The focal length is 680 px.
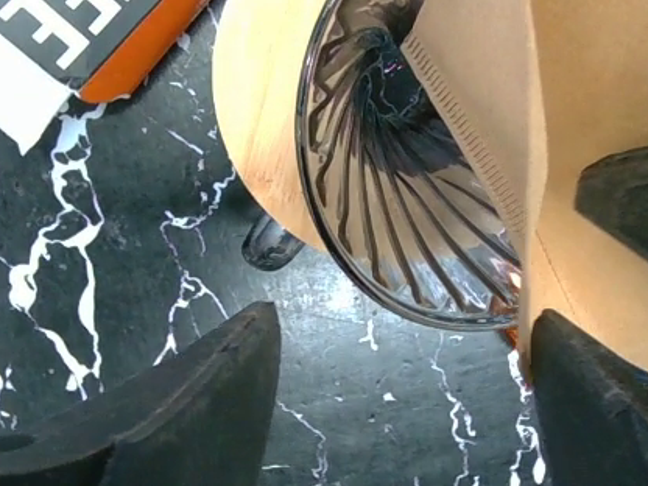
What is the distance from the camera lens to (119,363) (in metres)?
0.329

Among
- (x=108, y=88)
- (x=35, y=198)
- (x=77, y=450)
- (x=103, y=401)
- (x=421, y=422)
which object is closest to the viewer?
(x=77, y=450)

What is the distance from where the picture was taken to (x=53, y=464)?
6.7cm

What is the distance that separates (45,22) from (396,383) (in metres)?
0.223

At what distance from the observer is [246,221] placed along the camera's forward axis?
0.324 meters

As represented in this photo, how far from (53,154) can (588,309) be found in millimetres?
242

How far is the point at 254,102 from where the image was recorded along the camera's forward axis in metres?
0.211

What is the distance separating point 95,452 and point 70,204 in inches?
10.16

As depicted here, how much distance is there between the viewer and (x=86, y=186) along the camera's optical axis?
314mm

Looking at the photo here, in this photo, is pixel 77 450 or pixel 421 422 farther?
pixel 421 422

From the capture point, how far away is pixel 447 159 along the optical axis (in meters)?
0.216

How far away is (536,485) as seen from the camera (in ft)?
1.196

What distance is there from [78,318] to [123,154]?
0.078 metres

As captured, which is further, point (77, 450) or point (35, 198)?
point (35, 198)

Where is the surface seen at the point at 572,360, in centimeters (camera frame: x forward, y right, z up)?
(11.3, 4.3, -2.1)

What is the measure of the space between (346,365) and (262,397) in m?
0.202

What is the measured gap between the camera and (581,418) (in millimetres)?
106

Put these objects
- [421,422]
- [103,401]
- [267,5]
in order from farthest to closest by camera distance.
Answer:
1. [421,422]
2. [267,5]
3. [103,401]

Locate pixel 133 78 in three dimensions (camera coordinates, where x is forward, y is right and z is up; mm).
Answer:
(279, -75, 65)

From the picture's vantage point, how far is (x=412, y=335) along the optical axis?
342 millimetres

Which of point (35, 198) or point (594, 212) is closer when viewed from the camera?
point (594, 212)

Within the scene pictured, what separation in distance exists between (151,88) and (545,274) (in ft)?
0.696

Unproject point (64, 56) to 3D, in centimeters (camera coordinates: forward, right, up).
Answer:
(25.5, -9.2, 6.7)
